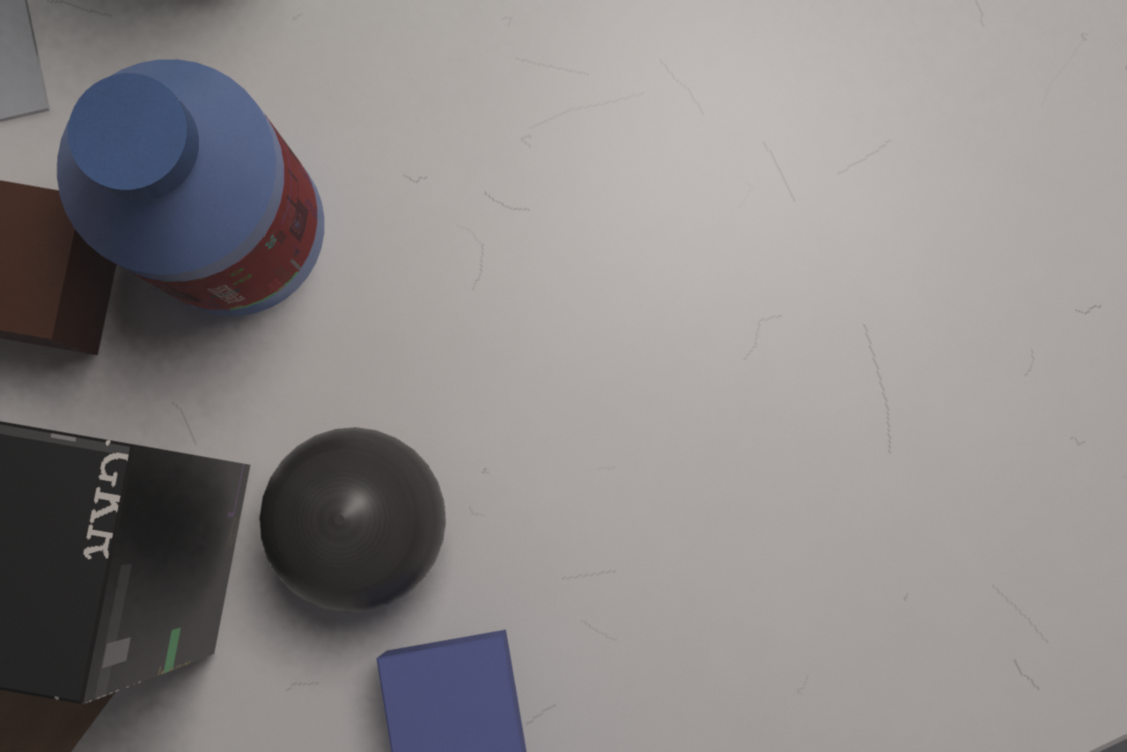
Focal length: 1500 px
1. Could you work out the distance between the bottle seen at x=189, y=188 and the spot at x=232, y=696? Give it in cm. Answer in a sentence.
The straight-line distance between the bottle seen at x=189, y=188 and the spot at x=232, y=696 is 17.8 centimeters.
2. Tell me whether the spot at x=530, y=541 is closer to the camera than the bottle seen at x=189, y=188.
No
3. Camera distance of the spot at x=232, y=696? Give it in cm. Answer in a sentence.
The spot at x=232, y=696 sits 48.6 centimeters from the camera.
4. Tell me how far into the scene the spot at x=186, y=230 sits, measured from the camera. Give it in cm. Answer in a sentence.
In camera coordinates, the spot at x=186, y=230 has a depth of 40.2 centimeters.
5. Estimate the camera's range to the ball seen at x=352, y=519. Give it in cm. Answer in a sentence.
The depth of the ball seen at x=352, y=519 is 43.5 centimeters.
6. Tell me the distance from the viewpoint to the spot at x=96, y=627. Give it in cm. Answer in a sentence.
From the lens, the spot at x=96, y=627 is about 35.5 centimeters away.
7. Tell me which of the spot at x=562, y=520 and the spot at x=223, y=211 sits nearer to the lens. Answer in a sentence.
Out of the spot at x=562, y=520 and the spot at x=223, y=211, closest to the camera is the spot at x=223, y=211.
